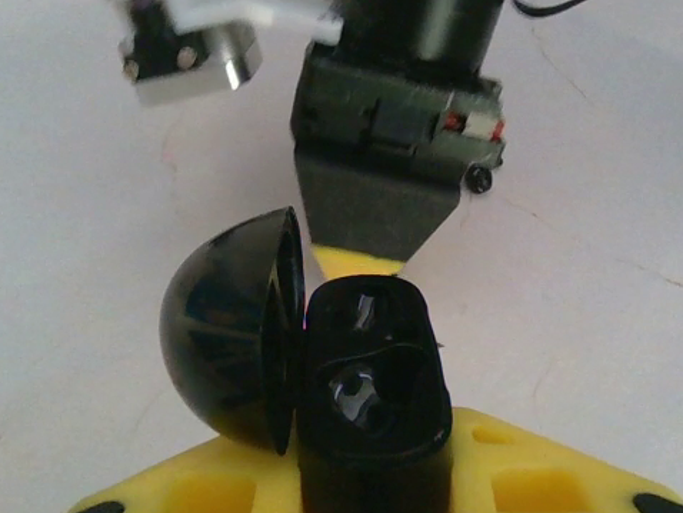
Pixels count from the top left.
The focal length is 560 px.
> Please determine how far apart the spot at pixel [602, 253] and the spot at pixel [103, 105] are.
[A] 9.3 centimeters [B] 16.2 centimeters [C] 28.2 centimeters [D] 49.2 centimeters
C
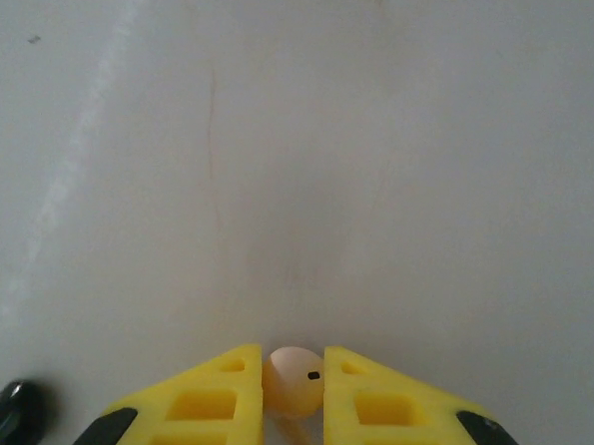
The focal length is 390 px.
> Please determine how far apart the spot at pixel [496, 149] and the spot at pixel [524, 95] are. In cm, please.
1.5 centimeters.
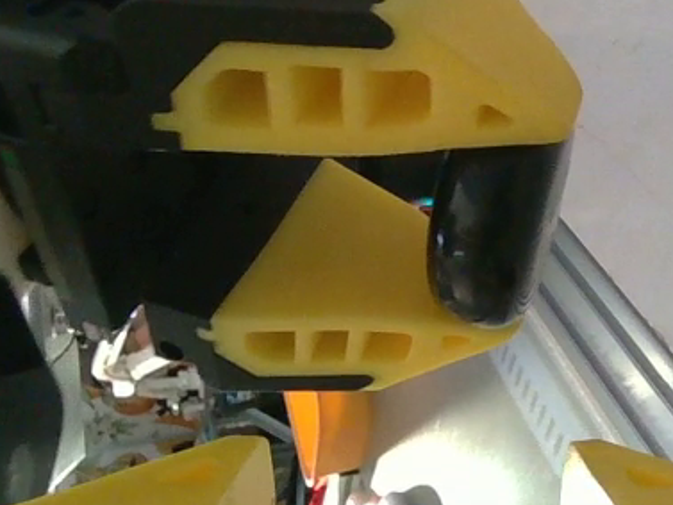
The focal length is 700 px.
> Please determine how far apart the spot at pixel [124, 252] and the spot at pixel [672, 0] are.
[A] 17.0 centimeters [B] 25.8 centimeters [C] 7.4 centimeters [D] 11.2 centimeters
B
